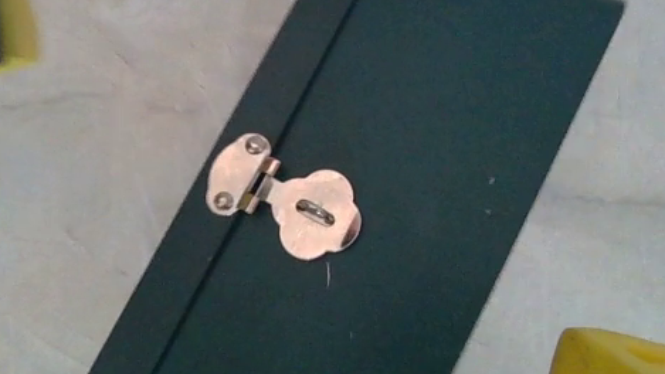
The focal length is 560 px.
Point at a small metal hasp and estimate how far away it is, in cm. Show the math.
Location: (314, 207)
Edges: (213, 163), (356, 234)
Size in pixels = sqrt((356 - 213)^2 + (234 - 163)^2) = 160 px
Actual size ≈ 4.1 cm
Distance = focal length * actual size / size in pixels = 560 * 4.1 / 160 = 14.3 cm
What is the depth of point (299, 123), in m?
0.145
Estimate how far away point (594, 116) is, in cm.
24.2
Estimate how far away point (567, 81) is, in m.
0.130
